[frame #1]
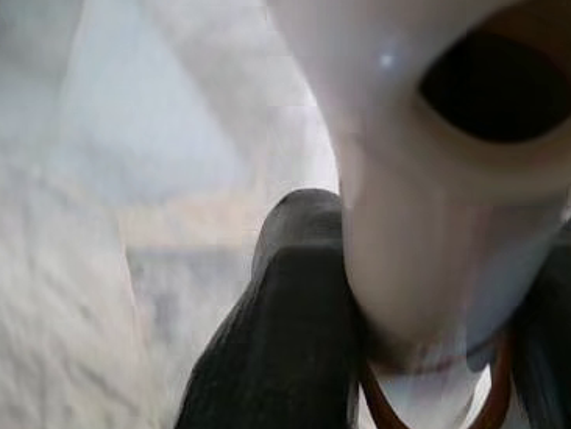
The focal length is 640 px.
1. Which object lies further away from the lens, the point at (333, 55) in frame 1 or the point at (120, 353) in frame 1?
The point at (120, 353) in frame 1.
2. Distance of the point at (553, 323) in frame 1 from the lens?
2.4 inches.
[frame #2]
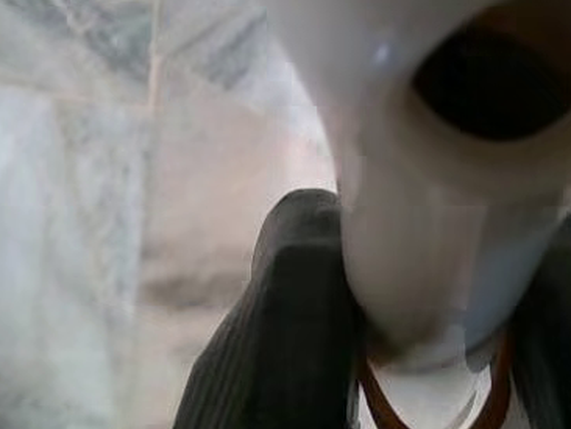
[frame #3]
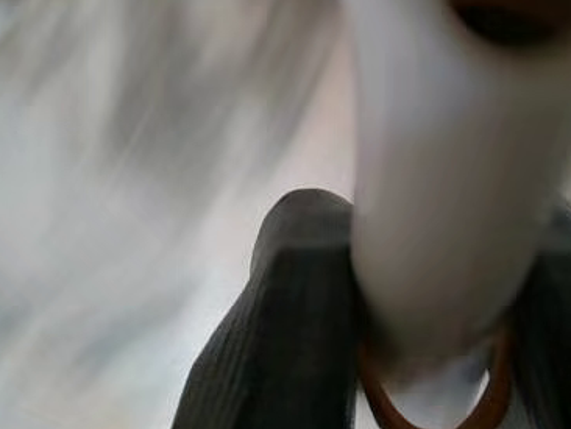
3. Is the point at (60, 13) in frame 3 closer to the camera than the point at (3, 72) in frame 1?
Yes.
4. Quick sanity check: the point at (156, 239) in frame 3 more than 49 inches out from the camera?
No.
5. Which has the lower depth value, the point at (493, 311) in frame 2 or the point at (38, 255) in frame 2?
The point at (493, 311) in frame 2.
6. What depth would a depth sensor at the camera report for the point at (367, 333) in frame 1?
2.8 inches.
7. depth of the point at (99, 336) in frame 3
29.0 inches.
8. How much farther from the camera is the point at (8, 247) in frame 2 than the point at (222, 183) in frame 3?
6.3 inches.
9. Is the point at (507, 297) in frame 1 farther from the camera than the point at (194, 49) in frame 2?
No.
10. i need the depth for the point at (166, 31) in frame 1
28.6 inches.
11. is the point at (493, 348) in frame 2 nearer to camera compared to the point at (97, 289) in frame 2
Yes.
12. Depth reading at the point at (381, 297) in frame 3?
2.7 inches.
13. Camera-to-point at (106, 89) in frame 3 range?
27.3 inches.
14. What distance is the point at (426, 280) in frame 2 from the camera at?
2.5 inches.
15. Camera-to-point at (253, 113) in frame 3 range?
26.1 inches.
